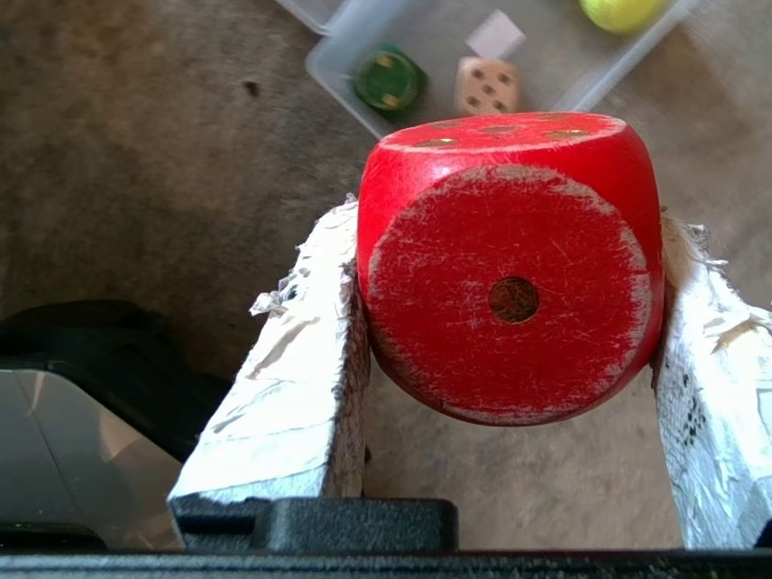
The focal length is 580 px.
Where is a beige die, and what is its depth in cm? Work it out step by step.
Location: (487, 86)
Opposite edges: (456, 85), (518, 88)
Size in pixels = √((518 - 456)² + (88 - 85)²) = 62 px
Real size ≈ 5.0 cm
Distance from the camera = focal length · real size / size in pixels = 580 · 5.0 / 62 = 46.8 cm
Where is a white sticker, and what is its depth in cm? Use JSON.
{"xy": [495, 39], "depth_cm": 50.9}
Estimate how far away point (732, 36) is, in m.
0.51
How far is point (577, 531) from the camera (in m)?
0.60
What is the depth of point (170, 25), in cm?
51.3
